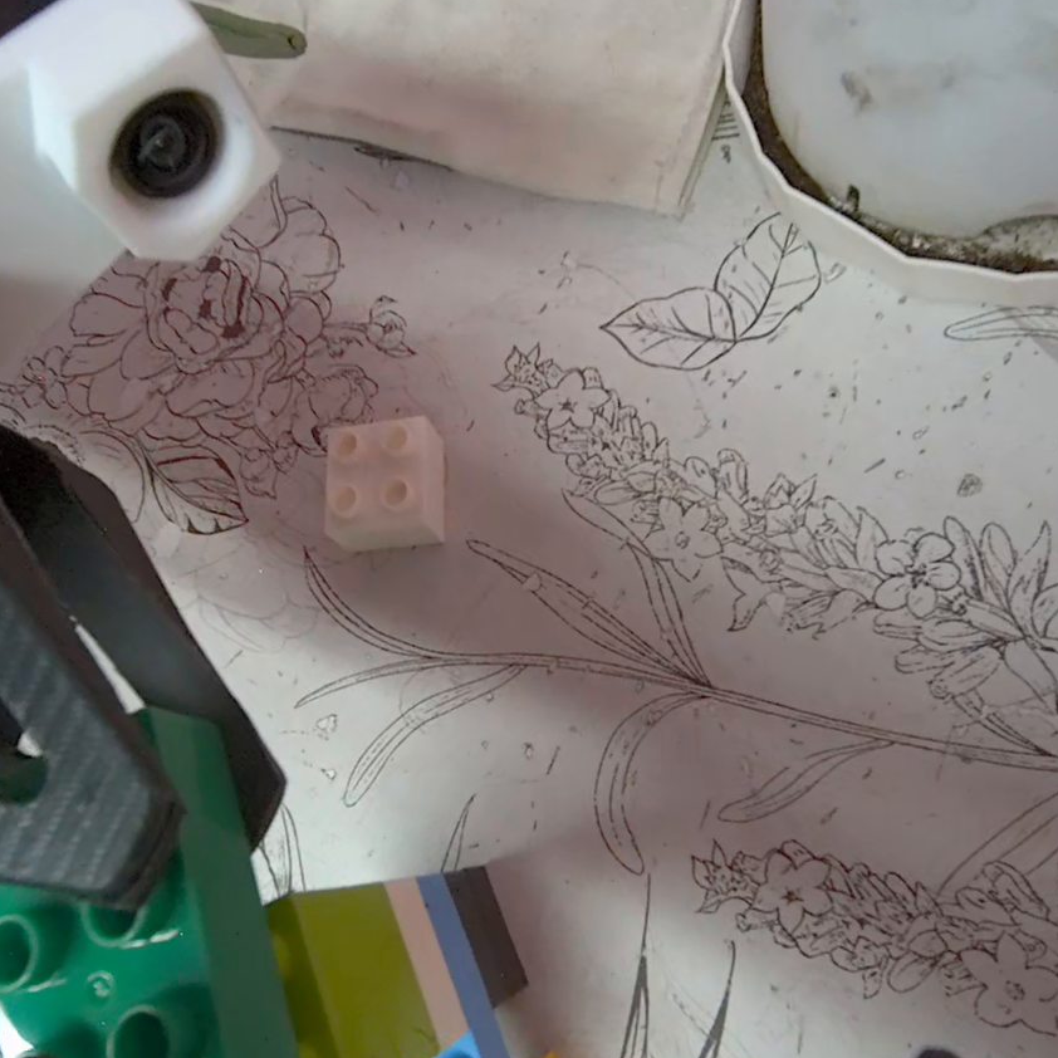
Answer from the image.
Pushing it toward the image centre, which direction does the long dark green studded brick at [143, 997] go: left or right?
Right.
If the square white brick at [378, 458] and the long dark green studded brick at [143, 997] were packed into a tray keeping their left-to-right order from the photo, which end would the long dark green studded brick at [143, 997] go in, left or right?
Left.
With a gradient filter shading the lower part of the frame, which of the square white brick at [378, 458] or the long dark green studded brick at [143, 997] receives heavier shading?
The long dark green studded brick.
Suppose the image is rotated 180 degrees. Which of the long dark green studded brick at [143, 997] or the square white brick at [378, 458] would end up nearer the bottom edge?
The square white brick.
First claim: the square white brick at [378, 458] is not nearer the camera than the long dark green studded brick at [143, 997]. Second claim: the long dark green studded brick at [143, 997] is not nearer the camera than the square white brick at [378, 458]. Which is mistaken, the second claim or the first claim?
The second claim.
